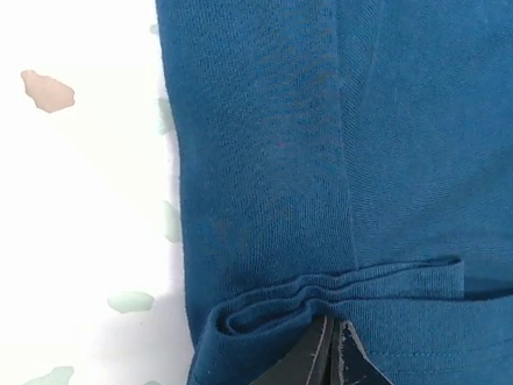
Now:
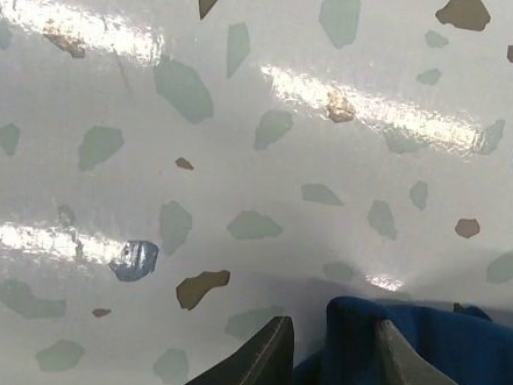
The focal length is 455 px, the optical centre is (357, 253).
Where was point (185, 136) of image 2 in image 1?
out of view
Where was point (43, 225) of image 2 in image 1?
out of view
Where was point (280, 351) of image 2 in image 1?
on the gripper
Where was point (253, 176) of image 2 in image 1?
out of view
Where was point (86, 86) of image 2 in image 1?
out of view
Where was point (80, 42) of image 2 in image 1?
out of view
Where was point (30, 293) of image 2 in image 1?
out of view
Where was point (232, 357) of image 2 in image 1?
on the gripper
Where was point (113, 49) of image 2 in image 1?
out of view
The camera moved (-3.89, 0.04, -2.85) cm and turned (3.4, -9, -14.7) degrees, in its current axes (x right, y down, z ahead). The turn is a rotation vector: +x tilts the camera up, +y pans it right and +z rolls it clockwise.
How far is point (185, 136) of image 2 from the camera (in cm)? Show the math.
Same point in image 1: out of view, so can't triangulate
Estimated depth ≈ 13.7 cm
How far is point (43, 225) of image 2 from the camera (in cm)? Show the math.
Same point in image 1: out of view, so can't triangulate
Estimated depth ≈ 13.4 cm
